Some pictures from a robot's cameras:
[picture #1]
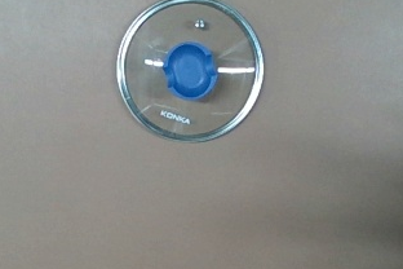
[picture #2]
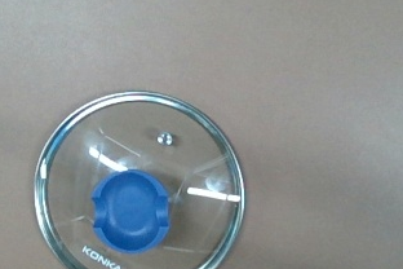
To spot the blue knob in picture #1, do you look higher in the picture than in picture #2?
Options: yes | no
yes
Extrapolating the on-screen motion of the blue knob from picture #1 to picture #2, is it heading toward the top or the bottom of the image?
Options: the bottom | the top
the bottom
